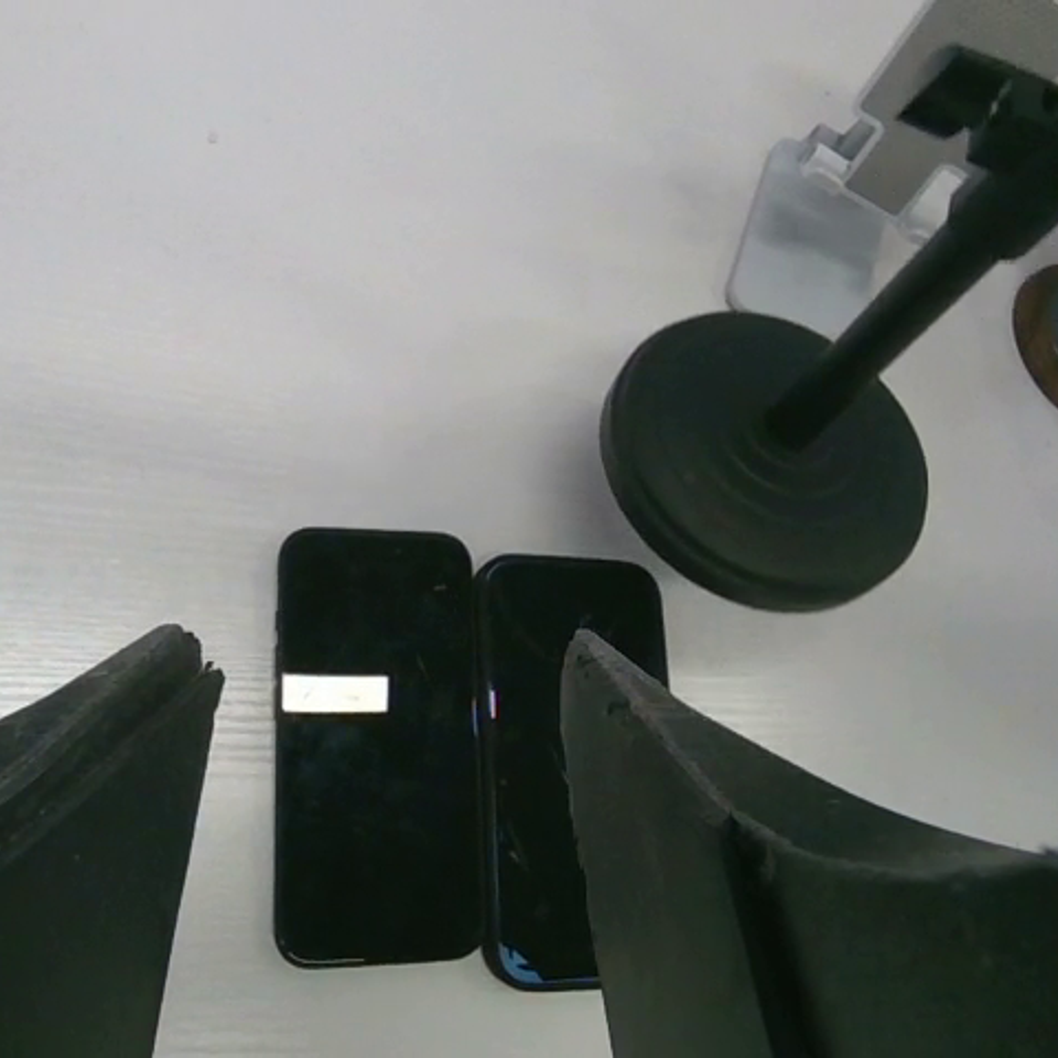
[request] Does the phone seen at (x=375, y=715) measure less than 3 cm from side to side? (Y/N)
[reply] N
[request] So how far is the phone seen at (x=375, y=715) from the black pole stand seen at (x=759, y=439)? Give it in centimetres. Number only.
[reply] 16.1
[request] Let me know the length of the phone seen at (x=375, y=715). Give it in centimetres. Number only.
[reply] 14.5
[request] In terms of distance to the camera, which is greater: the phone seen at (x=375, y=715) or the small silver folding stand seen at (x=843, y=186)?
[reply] small silver folding stand
